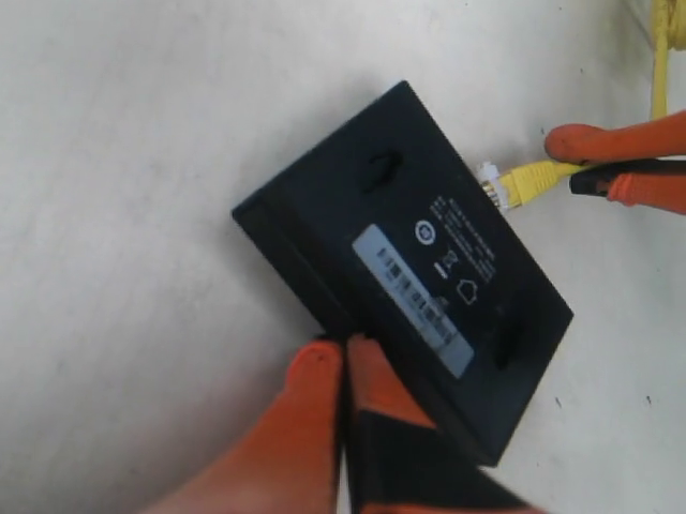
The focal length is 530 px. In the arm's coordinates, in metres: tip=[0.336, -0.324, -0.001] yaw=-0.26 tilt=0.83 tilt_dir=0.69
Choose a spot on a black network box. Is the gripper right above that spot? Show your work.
Black network box: pixel (407, 251)
Spot straight below the gripper: (336, 374)
Gap right in the picture: about 0.005 m
Gap up in the picture: about 0.026 m
Picture right, in the arm's axes = (cos(yaw), sin(yaw)) = (cos(-0.26), sin(-0.26)) = (0.966, -0.257)
Picture up, in the arm's axes = (-sin(yaw), cos(yaw)) = (0.257, 0.966)
Move = gap right * picture right + gap up * picture up = 0.005 * (0.966, -0.257) + 0.026 * (0.257, 0.966) = (0.012, 0.024) m
Goal = tip + move = (0.336, -0.324) + (0.012, 0.024) = (0.348, -0.300) m
Distance to move = sqrt(0.012^2 + 0.024^2) = 0.027 m
Lined up (within 0.02 m)? 0.027 >= 0.02, so no
